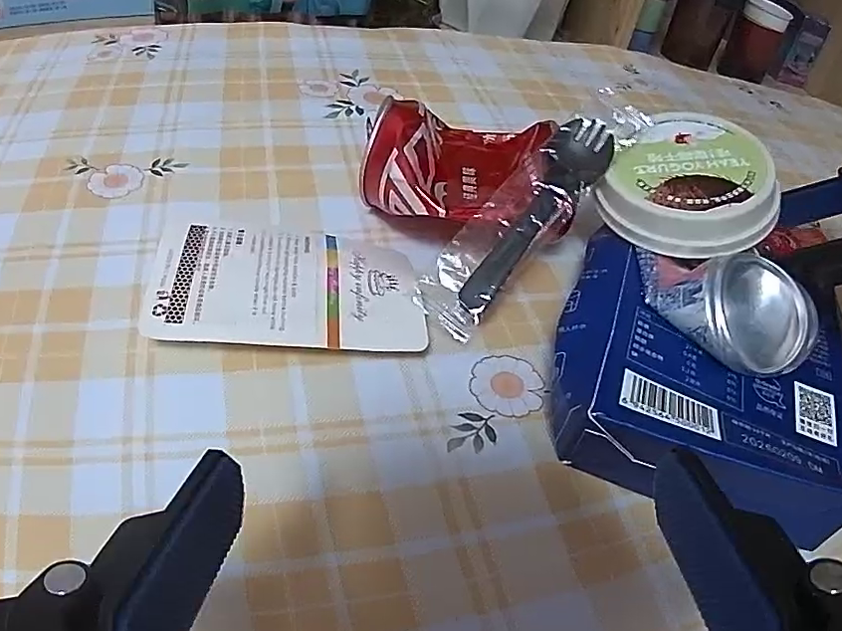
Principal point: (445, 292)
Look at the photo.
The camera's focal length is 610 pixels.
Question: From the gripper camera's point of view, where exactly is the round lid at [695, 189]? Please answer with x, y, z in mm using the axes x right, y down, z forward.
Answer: [108, -42, 246]

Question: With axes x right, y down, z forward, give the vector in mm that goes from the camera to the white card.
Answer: [-86, -1, 231]

